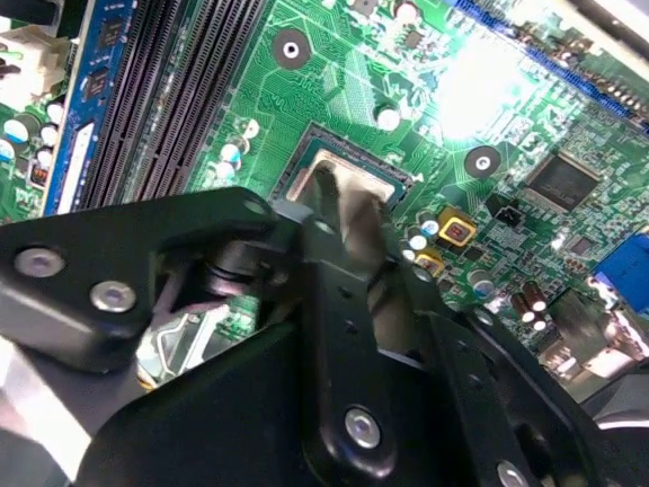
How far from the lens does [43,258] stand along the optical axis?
6.6 centimetres

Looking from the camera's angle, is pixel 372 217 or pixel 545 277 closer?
pixel 372 217

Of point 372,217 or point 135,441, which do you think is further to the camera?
point 372,217

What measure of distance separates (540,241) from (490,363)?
0.080 metres

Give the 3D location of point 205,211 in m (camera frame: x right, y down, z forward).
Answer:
(-0.027, -0.007, 0.099)

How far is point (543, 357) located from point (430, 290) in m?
0.110

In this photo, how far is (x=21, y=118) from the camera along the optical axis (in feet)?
0.474

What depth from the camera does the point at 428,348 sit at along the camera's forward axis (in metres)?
0.095

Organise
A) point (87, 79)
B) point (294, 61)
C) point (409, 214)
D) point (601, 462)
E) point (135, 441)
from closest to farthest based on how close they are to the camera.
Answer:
point (135, 441)
point (601, 462)
point (87, 79)
point (294, 61)
point (409, 214)

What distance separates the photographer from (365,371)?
0.074 m

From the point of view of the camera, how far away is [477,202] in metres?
0.166

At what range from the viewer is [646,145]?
15.2 centimetres

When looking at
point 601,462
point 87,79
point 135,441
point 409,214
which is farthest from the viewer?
point 409,214

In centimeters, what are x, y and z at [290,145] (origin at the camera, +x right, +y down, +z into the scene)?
(-1.2, -3.4, 15.5)

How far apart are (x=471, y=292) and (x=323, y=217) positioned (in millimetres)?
94

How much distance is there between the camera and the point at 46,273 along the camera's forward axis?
6.4 cm

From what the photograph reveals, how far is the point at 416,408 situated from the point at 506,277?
118 millimetres

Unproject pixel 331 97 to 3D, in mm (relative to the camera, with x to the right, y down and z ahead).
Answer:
(2, -48, 146)

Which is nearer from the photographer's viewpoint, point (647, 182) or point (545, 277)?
point (647, 182)

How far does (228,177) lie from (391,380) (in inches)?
4.03

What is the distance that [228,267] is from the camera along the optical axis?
10.7 cm

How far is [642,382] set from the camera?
0.437 feet
